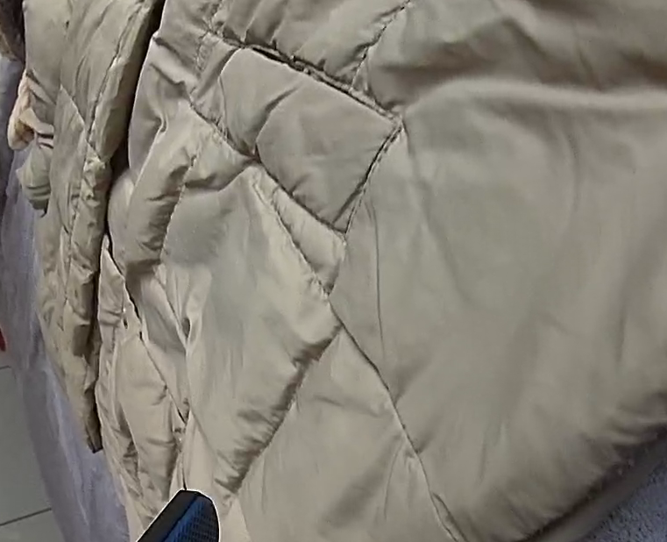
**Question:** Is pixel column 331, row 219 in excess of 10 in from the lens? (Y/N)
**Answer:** N

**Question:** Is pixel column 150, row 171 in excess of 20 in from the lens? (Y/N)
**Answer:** N

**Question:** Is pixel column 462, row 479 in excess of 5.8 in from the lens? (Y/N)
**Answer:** N

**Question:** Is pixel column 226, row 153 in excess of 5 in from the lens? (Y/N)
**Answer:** Y

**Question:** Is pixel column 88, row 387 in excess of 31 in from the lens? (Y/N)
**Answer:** N

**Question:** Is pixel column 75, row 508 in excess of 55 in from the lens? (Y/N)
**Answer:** N

